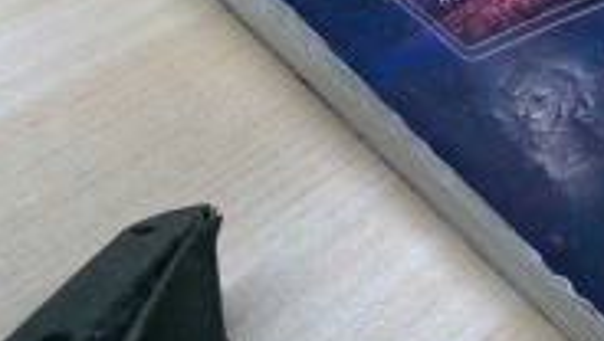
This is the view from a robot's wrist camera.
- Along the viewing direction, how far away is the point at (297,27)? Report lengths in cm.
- About 12.9 centimeters.
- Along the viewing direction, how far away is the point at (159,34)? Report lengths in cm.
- About 14.1 centimeters.
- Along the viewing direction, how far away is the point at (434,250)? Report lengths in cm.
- About 11.5 centimeters.
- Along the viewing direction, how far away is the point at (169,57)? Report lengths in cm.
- About 13.8 centimeters.
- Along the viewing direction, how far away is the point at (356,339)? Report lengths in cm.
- About 10.7 centimeters.
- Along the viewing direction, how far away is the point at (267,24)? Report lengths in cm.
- About 13.7 centimeters.
